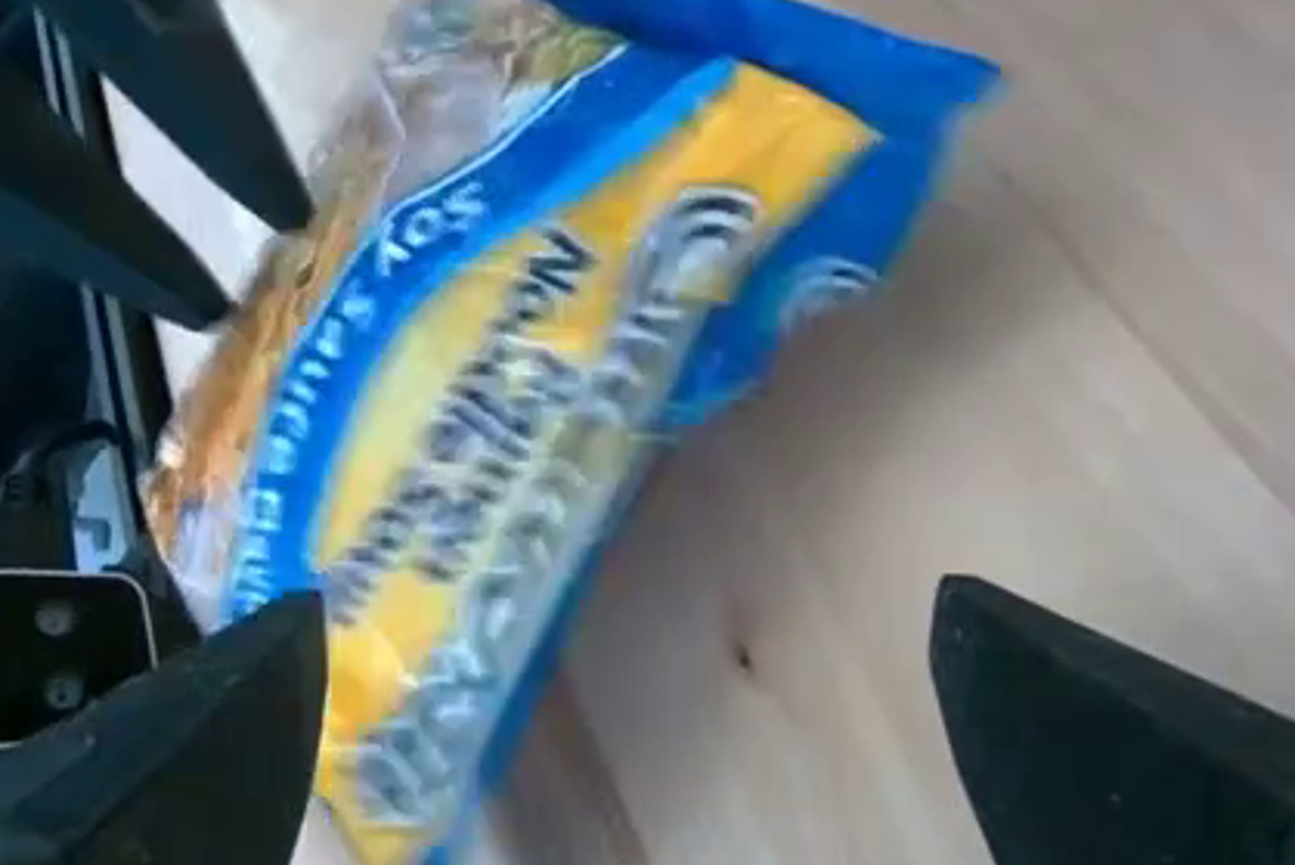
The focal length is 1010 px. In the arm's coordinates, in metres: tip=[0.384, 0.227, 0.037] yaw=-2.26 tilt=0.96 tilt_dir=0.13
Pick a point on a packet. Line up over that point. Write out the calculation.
Packet: at (562, 370)
Going straight down, the gripper lands at: (818, 651)
Offset right in the image: about -0.012 m
Offset up in the image: about 0.034 m
Image right, in the arm's axes = (cos(yaw), sin(yaw)) = (cos(-2.26), sin(-2.26)) = (-0.636, -0.772)
Image up, in the arm's axes = (-sin(yaw), cos(yaw)) = (0.772, -0.636)
Move = offset right * image right + offset up * image up = -0.012 * (-0.636, -0.772) + 0.034 * (0.772, -0.636) = (0.034, -0.012) m
New position = tip + move = (0.384, 0.227) + (0.034, -0.012) = (0.418, 0.215) m
Distance to move = sqrt(0.034^2 + (-0.012)^2) = 0.036 m
Lined up already (within 0.02 m)? 0.036 >= 0.02, so no
